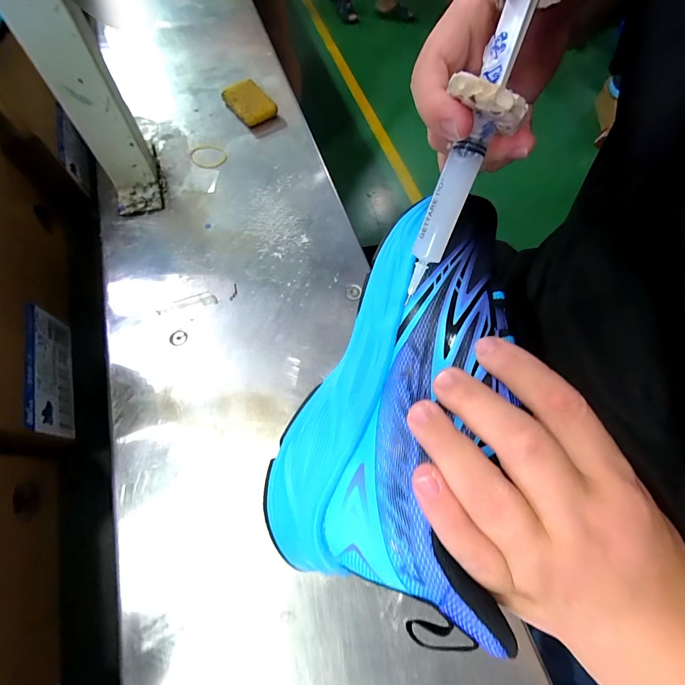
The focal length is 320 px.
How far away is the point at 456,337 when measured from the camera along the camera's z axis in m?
0.170

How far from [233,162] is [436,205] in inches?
11.01

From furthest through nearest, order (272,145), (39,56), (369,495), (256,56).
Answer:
1. (256,56)
2. (272,145)
3. (39,56)
4. (369,495)

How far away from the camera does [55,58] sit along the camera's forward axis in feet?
0.747

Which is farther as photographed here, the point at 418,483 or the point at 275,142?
the point at 275,142

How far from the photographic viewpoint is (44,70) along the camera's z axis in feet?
0.763

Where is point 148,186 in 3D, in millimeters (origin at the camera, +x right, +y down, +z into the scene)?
(-195, -157, 327)

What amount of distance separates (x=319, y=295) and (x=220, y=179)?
6.85 inches

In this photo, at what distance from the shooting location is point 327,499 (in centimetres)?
15.4

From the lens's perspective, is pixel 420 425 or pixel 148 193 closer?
pixel 420 425

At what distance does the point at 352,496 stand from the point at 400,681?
0.441ft

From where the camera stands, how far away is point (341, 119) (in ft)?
4.409

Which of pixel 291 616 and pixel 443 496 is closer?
pixel 443 496

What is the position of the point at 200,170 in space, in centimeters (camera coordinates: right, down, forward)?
(-15.0, -18.2, 34.5)

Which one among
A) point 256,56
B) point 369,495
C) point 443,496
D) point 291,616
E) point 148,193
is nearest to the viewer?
point 443,496

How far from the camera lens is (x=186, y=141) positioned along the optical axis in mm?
361

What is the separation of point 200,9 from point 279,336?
0.516 m

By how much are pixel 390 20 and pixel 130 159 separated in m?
2.046

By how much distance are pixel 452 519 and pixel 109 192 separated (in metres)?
0.403

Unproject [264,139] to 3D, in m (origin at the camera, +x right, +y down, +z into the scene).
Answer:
(-0.089, -0.232, 0.372)

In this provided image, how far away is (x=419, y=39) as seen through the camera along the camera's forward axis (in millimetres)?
1831

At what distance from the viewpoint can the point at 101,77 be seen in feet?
0.814

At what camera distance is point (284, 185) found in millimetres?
344
